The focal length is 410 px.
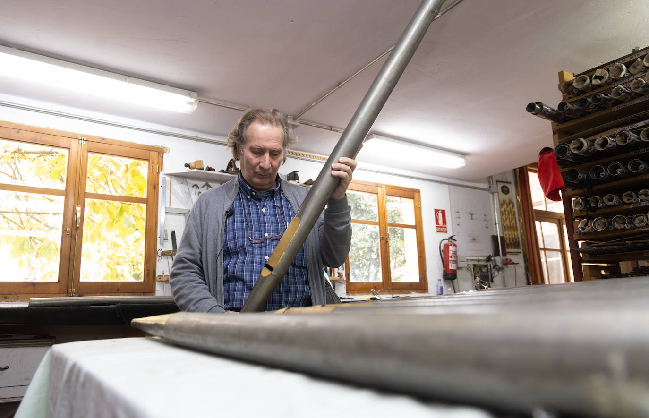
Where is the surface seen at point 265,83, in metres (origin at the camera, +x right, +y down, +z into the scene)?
(-0.58, -1.24, 4.00)

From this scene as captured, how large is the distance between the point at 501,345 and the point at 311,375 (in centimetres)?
19

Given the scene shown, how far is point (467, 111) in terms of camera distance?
4.70 m

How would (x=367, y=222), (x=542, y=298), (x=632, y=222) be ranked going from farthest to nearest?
(x=367, y=222) > (x=632, y=222) > (x=542, y=298)

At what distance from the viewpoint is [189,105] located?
161 inches

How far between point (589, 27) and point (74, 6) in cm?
395

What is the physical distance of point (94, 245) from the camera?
4.21 metres

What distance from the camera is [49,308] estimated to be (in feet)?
7.78

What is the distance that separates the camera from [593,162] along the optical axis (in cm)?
235

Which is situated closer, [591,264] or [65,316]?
[65,316]

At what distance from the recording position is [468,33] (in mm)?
3326

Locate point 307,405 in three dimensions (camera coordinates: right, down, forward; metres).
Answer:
(-0.01, 0.13, 0.26)

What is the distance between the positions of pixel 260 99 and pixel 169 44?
3.94 ft

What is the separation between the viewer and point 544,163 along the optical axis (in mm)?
3000

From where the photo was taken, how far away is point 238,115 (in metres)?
4.61

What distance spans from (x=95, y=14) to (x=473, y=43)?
2966 mm

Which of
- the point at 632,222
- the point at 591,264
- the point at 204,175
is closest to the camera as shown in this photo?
the point at 632,222

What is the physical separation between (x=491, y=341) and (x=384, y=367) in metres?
0.08

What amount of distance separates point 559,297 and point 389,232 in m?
6.10

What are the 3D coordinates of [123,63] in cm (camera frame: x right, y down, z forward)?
(-178, -128, 359)

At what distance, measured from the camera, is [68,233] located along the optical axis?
13.3ft

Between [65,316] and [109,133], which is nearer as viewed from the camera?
[65,316]

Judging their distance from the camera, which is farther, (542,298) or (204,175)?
(204,175)
